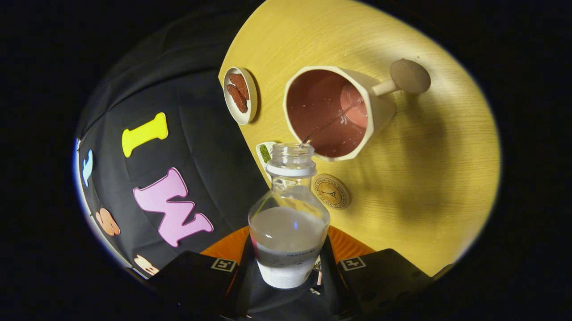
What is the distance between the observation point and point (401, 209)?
193mm

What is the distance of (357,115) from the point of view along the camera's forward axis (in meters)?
0.17

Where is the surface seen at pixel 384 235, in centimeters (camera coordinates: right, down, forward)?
(21.5, 17.8, 24.3)

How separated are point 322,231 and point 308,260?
34 millimetres

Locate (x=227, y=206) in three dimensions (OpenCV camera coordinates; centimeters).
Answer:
(-27.7, 20.3, 59.0)

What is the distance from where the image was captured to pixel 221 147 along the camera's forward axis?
0.61m

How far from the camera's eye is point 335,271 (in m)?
0.06

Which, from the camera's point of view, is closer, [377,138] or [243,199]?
[377,138]

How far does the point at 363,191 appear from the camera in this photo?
252 millimetres

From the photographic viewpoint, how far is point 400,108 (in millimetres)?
132

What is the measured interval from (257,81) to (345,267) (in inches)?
16.85

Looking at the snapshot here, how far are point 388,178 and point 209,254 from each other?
25.5 cm

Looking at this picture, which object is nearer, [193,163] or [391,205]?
[391,205]

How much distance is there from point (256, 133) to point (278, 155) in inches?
15.65

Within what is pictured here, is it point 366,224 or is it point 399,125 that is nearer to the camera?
point 399,125

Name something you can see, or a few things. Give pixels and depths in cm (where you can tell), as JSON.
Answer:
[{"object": "green-patterned tile", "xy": [265, 151], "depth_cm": 45.6}, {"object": "bottle", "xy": [288, 214], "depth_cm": 9.5}, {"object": "table", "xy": [424, 179]}, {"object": "cup", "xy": [339, 111], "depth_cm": 17.5}, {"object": "coaster", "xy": [331, 191], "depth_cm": 32.0}]

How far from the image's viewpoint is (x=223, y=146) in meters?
0.62

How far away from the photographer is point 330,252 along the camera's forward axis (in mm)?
88
